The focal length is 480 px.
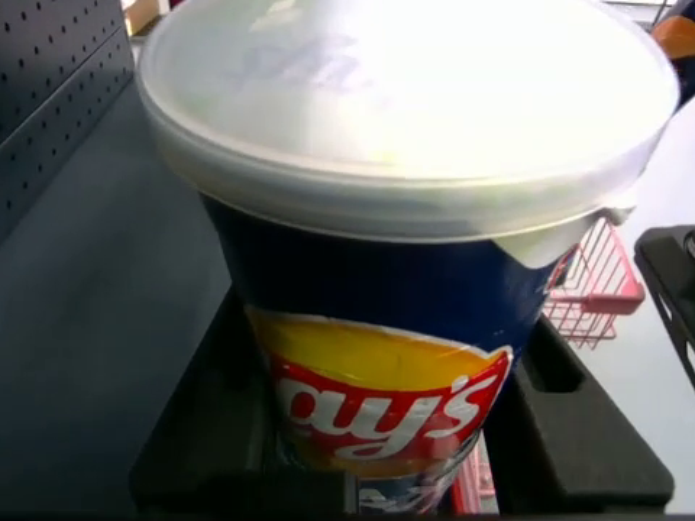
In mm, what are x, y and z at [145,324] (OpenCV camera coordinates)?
(-124, 40, 288)

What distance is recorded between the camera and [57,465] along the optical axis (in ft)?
0.731

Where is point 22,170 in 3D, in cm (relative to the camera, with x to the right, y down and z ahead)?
(-26.4, -7.4, 38.2)

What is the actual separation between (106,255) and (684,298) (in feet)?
1.684

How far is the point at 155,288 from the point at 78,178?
0.587ft

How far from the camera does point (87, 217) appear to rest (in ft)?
1.225

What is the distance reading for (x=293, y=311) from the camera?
0.063m

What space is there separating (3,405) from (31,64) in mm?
305

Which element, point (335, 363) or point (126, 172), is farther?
point (126, 172)

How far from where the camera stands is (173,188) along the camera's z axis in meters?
0.400

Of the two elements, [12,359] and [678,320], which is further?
[678,320]

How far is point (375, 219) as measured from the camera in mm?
49

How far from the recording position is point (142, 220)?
36.8 cm

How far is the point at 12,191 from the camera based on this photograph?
36.7cm

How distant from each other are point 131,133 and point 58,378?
0.294m

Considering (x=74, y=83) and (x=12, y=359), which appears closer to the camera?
(x=12, y=359)

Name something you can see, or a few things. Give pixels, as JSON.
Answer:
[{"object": "blue chip can", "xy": [378, 290]}]

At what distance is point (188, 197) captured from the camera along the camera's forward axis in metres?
0.390
